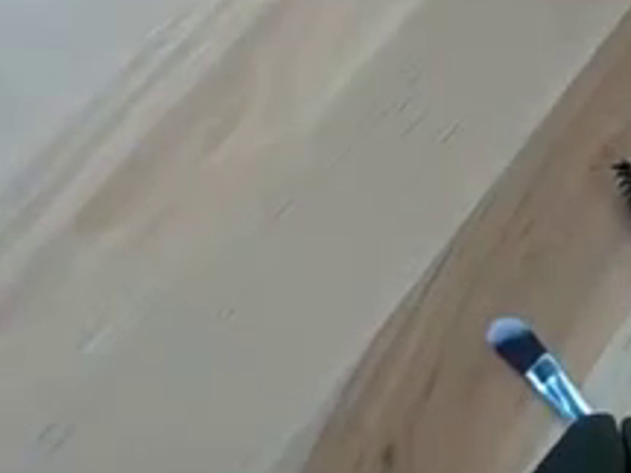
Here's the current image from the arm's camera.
Q1. Is the separation between the spot at pixel (x=197, y=86) and the camera under 4 inches? (yes/no)
A1. No

Q2. Identify whichever of the spot at pixel (x=565, y=421) and the spot at pixel (x=311, y=62) lies farther from the camera.
A2. The spot at pixel (x=311, y=62)

Q3. Calculate the distance from the spot at pixel (x=311, y=62) to the spot at pixel (x=311, y=167).
A3. 1 inch

Q4. Please determine how far apart the spot at pixel (x=319, y=220) and the spot at pixel (x=129, y=124) are.
A4. 2 inches

Q5. Give me the depth of the spot at pixel (x=319, y=220).
A5. 9 inches

Q6. Check whether the distance from the camera to the spot at pixel (x=129, y=124) is below 20 inches. (yes/no)
A6. Yes

Q7. What is the depth value of the spot at pixel (x=159, y=459)?
A7. 8 inches

